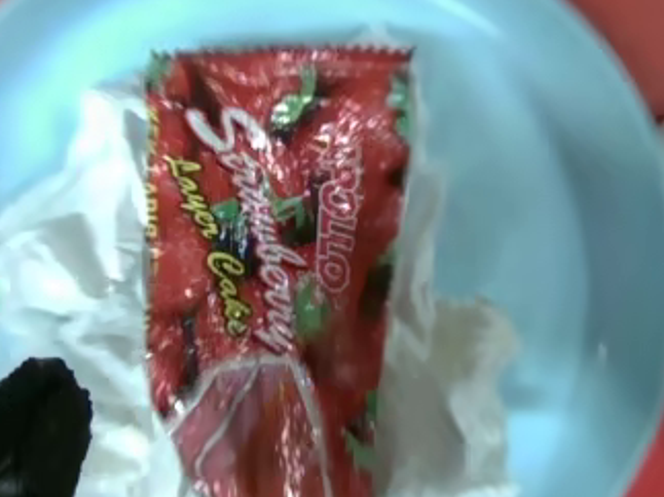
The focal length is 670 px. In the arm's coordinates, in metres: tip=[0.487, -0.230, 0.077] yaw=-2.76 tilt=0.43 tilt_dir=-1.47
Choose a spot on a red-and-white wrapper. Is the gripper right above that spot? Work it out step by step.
Red-and-white wrapper: pixel (270, 259)
Going straight down, the gripper lands at: (374, 312)
Error right in the image ≈ -0.022 m
Error up in the image ≈ 0.011 m
Image right, in the arm's axes = (cos(yaw), sin(yaw)) = (cos(-2.76), sin(-2.76)) = (-0.928, -0.372)
Image up, in the arm's axes = (-sin(yaw), cos(yaw)) = (0.372, -0.928)
Move = error right × image right + error up × image up = -0.022 × (-0.928, -0.372) + 0.011 × (0.372, -0.928) = (0.025, -0.002) m
Target = tip + move = (0.487, -0.230) + (0.025, -0.002) = (0.512, -0.232) m
Length of the move = √(0.025² + (-0.002)²) = 0.025 m
Lined up (within 0.02 m)? 0.025 ≥ 0.02, so no
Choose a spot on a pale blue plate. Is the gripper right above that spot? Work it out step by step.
Pale blue plate: pixel (547, 138)
Going straight down, the gripper lands at: (374, 312)
Error right in the image ≈ 0.047 m
Error up in the image ≈ 0.036 m
Image right, in the arm's axes = (cos(yaw), sin(yaw)) = (cos(-2.76), sin(-2.76)) = (-0.928, -0.372)
Image up, in the arm's axes = (-sin(yaw), cos(yaw)) = (0.372, -0.928)
Move = error right × image right + error up × image up = 0.047 × (-0.928, -0.372) + 0.036 × (0.372, -0.928) = (-0.030, -0.051) m
Target = tip + move = (0.487, -0.230) + (-0.030, -0.051) = (0.457, -0.281) m
Length of the move = √((-0.030)² + (-0.051)²) = 0.059 m
Lined up (within 0.02 m)? 0.059 ≥ 0.02, so no
